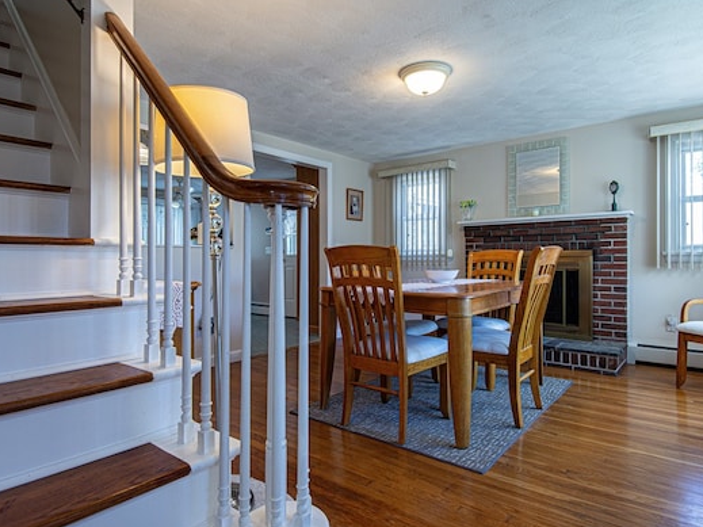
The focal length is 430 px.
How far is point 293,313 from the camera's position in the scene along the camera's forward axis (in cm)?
667

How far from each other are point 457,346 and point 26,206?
1939 millimetres

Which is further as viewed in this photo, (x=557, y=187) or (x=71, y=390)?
(x=557, y=187)

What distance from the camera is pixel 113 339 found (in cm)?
135

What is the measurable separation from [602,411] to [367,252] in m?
1.82

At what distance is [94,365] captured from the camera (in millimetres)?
1291

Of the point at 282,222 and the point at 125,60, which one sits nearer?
the point at 282,222

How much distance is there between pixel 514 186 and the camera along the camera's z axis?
4.61 metres

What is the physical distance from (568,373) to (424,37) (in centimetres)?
283

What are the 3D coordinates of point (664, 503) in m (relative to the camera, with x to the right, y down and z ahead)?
(1.20, 0.92, 1.64)

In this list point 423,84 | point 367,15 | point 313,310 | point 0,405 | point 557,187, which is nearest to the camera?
point 0,405

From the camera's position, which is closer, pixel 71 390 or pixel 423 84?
pixel 71 390

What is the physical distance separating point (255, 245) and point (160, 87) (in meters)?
6.18

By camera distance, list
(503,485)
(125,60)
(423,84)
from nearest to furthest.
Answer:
(125,60), (503,485), (423,84)

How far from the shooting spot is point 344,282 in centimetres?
230

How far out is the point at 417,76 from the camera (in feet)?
9.30

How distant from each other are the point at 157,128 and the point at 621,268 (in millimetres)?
4051

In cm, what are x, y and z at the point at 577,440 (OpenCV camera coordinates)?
(116, 91, 219)

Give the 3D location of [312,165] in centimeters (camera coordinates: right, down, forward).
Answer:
(-46, -114, 495)

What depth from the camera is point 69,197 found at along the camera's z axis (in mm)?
1696

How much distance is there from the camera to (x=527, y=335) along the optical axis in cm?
246

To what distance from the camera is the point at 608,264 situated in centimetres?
400

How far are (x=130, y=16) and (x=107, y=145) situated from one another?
54cm
